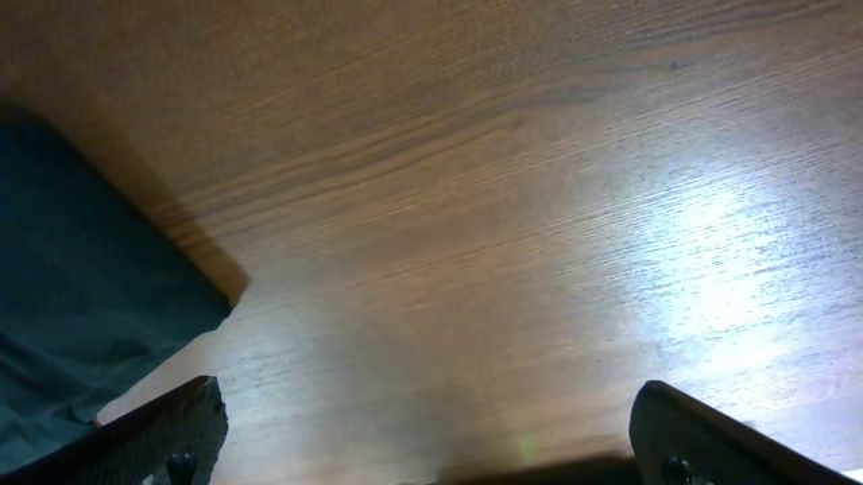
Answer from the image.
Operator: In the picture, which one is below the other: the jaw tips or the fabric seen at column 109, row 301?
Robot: In the picture, the jaw tips are below the fabric seen at column 109, row 301.
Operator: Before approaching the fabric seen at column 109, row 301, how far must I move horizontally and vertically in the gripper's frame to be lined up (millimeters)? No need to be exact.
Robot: Move 234 millimetres left and 100 millimetres down.
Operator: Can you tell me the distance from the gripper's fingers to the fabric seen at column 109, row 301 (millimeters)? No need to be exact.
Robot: I estimate 322 millimetres.
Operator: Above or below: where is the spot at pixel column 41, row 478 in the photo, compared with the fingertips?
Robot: In the photo, the spot at pixel column 41, row 478 is below the fingertips.
